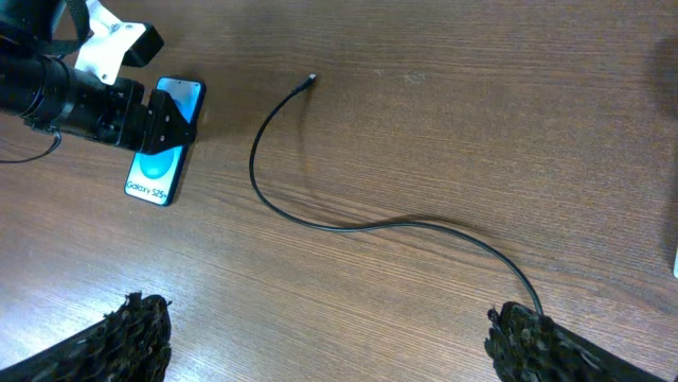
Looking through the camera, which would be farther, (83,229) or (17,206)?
(17,206)

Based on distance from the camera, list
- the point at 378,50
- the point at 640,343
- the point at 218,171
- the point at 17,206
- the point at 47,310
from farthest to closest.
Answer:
1. the point at 17,206
2. the point at 47,310
3. the point at 218,171
4. the point at 378,50
5. the point at 640,343

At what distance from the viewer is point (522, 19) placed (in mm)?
324

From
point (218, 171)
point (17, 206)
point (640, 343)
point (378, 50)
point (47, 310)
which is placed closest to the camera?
point (640, 343)

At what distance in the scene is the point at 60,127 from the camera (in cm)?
30.5

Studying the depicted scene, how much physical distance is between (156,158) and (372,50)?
28.9 centimetres

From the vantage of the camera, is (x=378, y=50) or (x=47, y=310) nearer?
(x=378, y=50)

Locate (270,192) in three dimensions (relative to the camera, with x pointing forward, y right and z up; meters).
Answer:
(0.376, -0.071, -0.003)

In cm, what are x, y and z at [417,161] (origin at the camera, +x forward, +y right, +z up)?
(33.2, 7.9, 2.7)

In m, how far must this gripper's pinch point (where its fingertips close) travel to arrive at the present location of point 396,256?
0.237

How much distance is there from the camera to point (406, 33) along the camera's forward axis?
1.178 feet

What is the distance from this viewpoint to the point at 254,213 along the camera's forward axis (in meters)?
0.378

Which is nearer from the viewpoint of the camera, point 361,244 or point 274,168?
point 361,244

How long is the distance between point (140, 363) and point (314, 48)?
1.216 ft

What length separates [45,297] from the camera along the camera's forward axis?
0.457 m

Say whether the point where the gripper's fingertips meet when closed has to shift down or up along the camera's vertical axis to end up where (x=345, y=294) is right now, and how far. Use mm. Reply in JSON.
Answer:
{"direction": "down", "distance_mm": 66}

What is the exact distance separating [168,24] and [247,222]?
310 millimetres

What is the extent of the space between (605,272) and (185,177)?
1.411 ft

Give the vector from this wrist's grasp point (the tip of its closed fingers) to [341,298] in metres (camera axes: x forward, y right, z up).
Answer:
(0.237, 0.006, -0.070)

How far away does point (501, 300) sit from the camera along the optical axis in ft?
0.949

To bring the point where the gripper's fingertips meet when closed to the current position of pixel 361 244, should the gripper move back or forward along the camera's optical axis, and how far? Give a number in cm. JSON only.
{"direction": "forward", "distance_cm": 24.0}

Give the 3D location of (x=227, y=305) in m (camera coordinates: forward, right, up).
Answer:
(0.369, -0.117, -0.124)

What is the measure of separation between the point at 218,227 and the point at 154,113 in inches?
5.43

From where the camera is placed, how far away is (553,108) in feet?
0.992

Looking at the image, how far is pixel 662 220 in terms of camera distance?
0.866ft

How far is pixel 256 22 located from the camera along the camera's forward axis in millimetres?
424

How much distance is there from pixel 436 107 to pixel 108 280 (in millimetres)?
440
